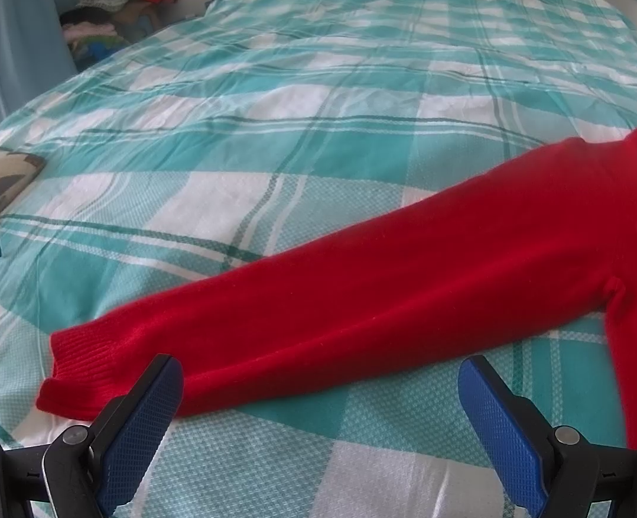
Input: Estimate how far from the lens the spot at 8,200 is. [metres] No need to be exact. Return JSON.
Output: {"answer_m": 0.34}
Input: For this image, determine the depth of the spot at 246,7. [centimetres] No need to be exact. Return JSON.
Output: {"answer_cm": 105}
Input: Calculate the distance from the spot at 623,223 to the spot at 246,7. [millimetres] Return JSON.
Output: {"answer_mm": 1311}
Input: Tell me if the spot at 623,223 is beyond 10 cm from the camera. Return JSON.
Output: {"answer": true}
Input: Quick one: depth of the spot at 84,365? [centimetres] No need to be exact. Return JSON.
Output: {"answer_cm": 17}
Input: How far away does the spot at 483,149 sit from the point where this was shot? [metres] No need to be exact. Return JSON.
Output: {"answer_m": 0.25}
